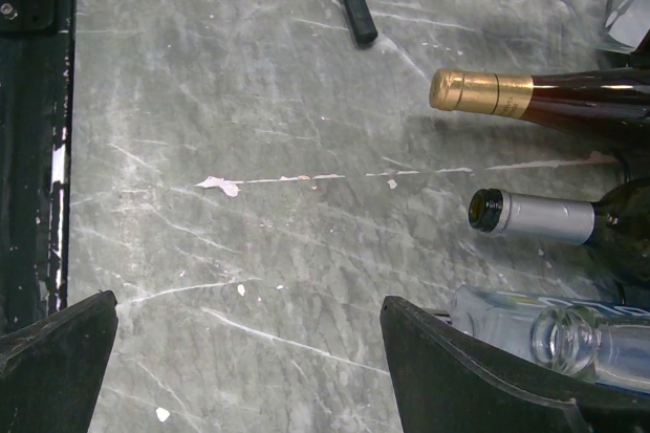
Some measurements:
If detections are sorted by top-left-origin y in ascending order, which comes first, the labelled bottle at (632,353) or the wine bottle at (616,104)? Format: JSON
Answer: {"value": "the wine bottle"}
In the camera image, if the gripper moves a little to the right, is it moving away from or toward the wine bottle at (616,104)? Format: JSON
Answer: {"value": "toward"}
From the camera's perspective, should a hand pushing the labelled bottle at (632,353) sideways toward the gripper start on its left or right side? Format: JSON
Answer: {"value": "right"}
In a depth visualization where nearer surfaces are drawn brighter, which would appear brighter, the wine bottle at (616,104) or the labelled bottle at (632,353)? Format: JSON
Answer: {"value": "the labelled bottle"}
